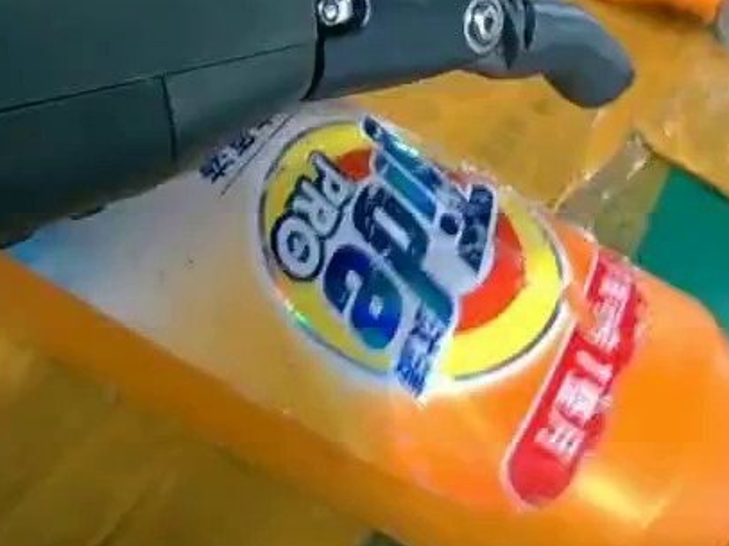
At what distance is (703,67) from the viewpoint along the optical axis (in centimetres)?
28.6

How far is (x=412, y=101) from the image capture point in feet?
0.769

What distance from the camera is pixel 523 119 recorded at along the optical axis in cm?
24.4

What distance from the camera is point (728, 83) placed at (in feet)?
0.937

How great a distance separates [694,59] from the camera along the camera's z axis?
11.30 inches

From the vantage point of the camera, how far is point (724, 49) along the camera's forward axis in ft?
0.972
